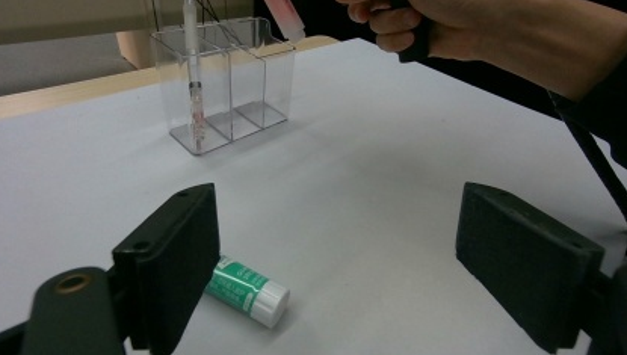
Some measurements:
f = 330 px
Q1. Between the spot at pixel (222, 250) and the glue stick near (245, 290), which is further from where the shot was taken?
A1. The spot at pixel (222, 250) is further away.

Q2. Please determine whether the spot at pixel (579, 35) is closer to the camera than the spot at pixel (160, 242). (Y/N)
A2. N

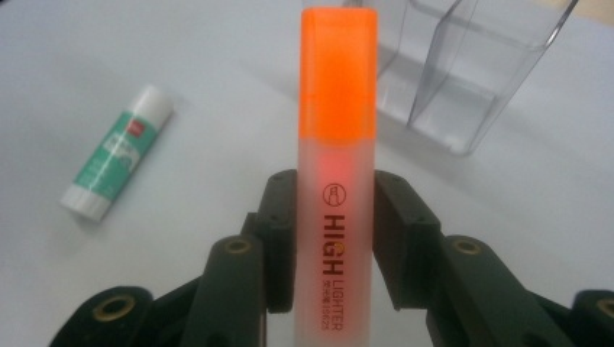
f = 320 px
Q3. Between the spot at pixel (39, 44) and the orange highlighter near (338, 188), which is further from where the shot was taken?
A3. The spot at pixel (39, 44) is further away.

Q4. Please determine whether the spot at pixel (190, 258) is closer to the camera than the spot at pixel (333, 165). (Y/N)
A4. N

